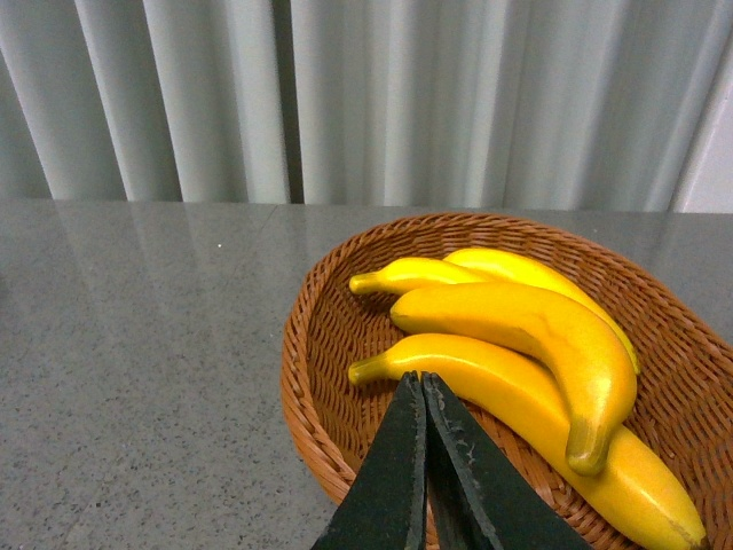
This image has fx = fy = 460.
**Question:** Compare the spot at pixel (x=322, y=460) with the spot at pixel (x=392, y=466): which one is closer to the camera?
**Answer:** the spot at pixel (x=392, y=466)

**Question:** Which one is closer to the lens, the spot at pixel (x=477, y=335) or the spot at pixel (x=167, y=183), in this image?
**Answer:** the spot at pixel (x=477, y=335)

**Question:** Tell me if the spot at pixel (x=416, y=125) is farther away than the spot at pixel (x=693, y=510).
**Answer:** yep

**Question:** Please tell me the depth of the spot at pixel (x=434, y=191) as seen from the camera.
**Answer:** 66.5 centimetres

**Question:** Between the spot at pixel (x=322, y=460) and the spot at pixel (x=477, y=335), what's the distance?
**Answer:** 15.2 centimetres

